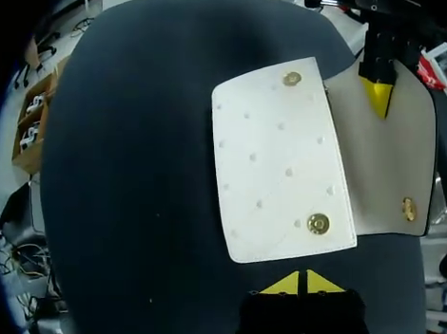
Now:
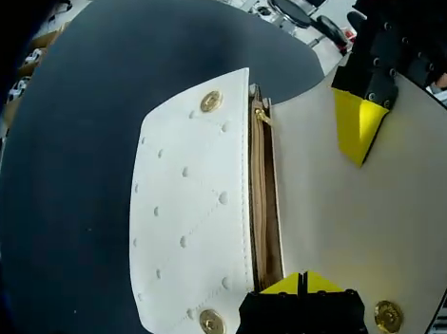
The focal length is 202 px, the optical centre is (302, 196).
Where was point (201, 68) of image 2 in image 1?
[232, 50]
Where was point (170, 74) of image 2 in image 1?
[205, 60]
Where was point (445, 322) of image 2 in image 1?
out of view
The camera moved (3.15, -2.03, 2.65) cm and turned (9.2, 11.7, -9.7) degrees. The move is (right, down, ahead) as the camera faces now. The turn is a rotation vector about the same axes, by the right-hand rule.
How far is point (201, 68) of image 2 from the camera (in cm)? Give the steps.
Match in image 1: (232, 50)
Lens distortion: too large to triangulate
Estimated depth ~ 24.9 cm
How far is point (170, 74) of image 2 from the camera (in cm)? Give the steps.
Match in image 1: (205, 60)
Lens distortion: too large to triangulate
Estimated depth ~ 21.0 cm
